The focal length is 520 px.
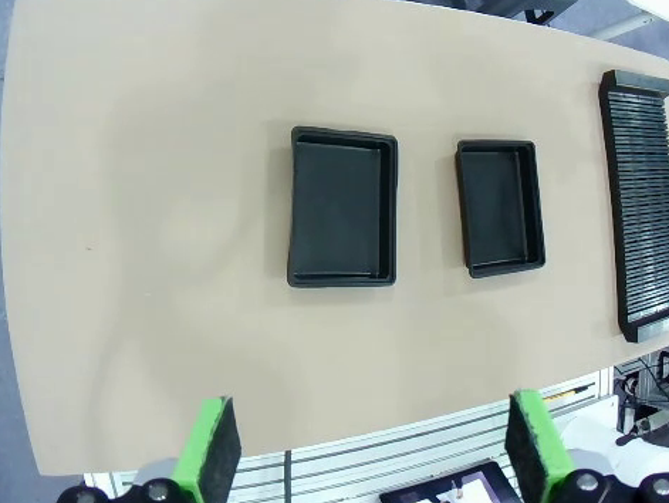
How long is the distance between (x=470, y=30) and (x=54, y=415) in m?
0.774

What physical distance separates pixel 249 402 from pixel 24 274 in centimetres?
31.4

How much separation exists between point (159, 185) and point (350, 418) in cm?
38.1

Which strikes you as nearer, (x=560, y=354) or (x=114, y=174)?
(x=114, y=174)

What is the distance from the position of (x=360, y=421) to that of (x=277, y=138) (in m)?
0.382

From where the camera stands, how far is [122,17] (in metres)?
0.547

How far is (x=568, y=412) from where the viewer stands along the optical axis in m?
0.954

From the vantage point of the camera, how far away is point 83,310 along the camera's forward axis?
547 mm

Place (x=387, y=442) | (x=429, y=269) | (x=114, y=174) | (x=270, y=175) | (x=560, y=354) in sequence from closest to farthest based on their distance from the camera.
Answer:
(x=114, y=174)
(x=270, y=175)
(x=429, y=269)
(x=560, y=354)
(x=387, y=442)

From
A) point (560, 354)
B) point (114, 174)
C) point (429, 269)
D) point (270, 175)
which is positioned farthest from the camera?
point (560, 354)

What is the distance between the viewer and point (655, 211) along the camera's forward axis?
2.674 ft

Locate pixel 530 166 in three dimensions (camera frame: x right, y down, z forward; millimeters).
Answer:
(288, -125, 713)

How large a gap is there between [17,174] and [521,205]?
0.689 meters

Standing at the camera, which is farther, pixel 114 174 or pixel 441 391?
pixel 441 391

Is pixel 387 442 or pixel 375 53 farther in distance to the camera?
pixel 387 442

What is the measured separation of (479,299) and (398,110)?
0.953 feet

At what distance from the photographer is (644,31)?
206.7cm

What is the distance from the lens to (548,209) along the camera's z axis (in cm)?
75.4

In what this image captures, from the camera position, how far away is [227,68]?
1.942 ft

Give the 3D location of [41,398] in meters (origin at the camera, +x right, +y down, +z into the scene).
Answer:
(-0.354, 0.175, 0.530)

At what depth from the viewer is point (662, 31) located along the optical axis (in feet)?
6.974

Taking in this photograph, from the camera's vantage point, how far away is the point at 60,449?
537 millimetres

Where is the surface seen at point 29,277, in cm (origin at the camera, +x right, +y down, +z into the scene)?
(-35.7, 3.1, 52.5)
